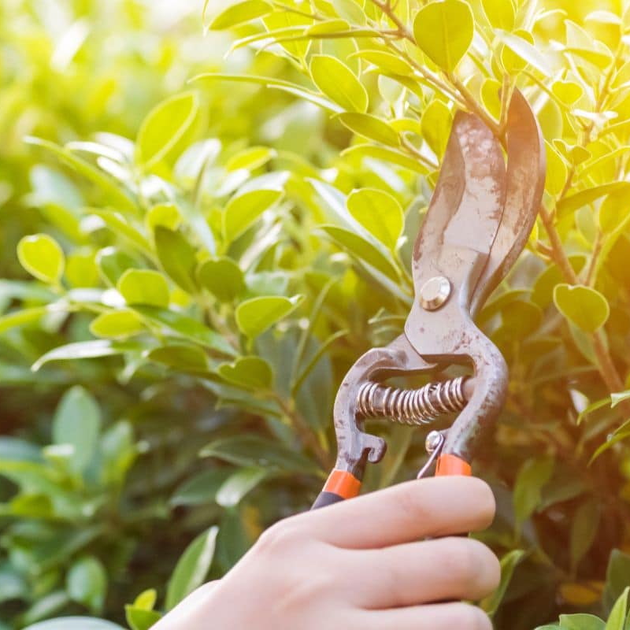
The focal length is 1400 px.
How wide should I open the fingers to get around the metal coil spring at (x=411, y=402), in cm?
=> 1.0 cm
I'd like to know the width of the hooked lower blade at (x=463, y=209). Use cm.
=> 2.2 cm
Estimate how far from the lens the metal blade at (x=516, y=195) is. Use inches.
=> 16.1 in
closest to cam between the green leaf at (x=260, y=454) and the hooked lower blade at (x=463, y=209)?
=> the hooked lower blade
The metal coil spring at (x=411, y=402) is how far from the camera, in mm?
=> 401 mm
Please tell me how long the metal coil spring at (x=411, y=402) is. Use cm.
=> 3.1 cm
